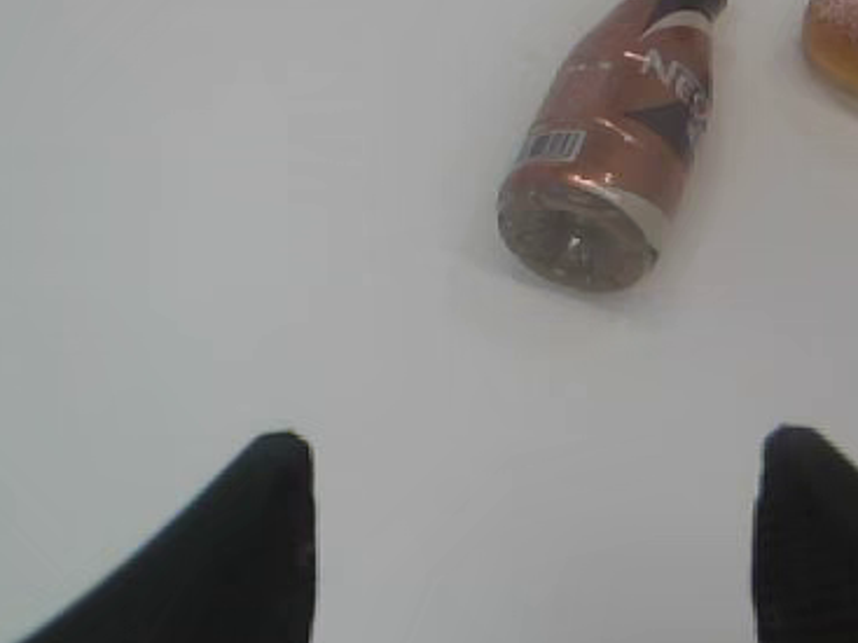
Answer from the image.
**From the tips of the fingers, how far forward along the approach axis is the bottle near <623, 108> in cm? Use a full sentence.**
For the fingertips to be even with the bottle near <623, 108>, the arm must advance 26.7 centimetres.

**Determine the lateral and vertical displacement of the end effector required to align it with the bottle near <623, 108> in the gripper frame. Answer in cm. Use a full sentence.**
Aligning the claw with the bottle near <623, 108> in gripper coordinates takes 3.2 centimetres right and 3.3 centimetres down.

